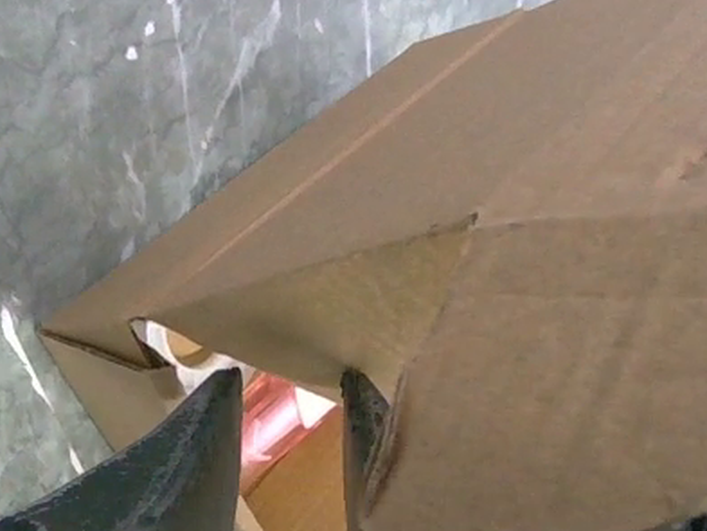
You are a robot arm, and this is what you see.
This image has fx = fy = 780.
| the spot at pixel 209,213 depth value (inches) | 8.5 |
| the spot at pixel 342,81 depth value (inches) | 12.0 |
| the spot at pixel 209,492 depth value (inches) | 4.1 |
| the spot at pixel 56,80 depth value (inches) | 7.7 |
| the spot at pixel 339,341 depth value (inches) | 5.7 |
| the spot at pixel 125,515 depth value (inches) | 3.1 |
